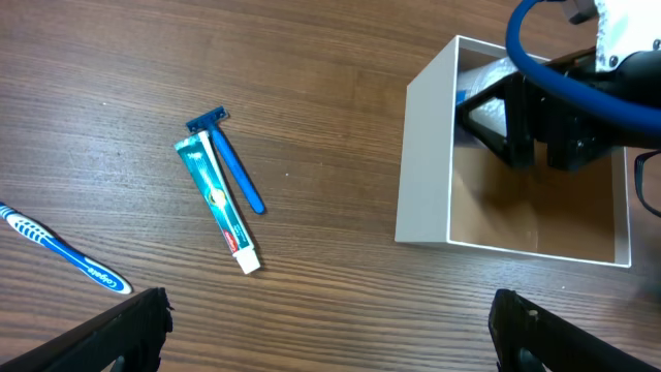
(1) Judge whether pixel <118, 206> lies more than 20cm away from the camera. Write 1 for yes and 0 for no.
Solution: 1
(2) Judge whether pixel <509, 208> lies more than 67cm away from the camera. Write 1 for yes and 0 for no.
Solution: 0
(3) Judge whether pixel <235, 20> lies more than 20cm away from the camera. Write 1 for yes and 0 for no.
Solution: 1
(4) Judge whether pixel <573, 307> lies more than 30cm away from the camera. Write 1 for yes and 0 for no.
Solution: 1
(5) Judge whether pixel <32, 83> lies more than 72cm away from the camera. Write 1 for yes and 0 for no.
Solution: 0
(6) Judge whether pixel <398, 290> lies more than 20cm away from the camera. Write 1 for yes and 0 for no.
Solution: 1
